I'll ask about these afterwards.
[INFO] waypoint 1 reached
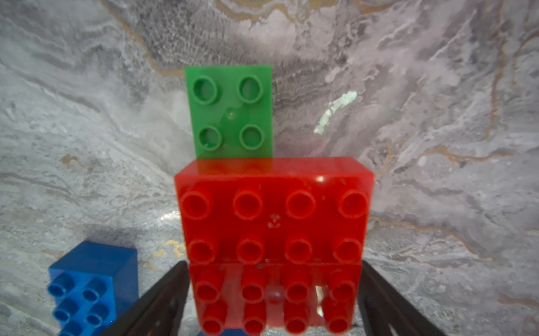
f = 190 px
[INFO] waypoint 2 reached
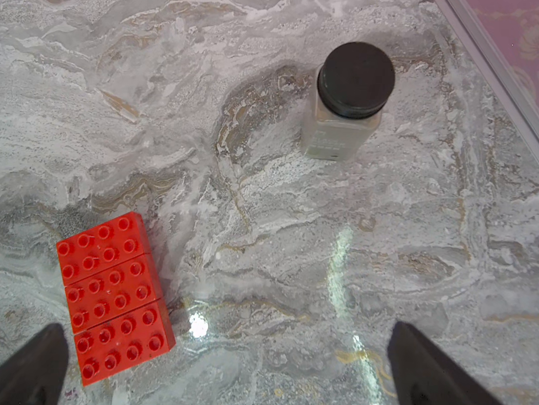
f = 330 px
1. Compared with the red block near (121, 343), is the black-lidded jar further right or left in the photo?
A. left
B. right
B
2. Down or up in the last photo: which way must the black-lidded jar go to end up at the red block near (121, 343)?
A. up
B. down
B
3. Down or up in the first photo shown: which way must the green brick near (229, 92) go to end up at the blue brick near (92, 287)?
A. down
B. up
A
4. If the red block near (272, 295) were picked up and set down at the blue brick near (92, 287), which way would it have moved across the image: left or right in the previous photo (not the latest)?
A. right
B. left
B
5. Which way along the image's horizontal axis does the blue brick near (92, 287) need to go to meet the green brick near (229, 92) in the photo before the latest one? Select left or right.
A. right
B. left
A
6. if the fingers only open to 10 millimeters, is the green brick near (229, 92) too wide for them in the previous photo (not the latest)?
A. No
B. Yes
B
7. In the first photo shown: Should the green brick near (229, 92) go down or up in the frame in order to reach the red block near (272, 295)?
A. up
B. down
B
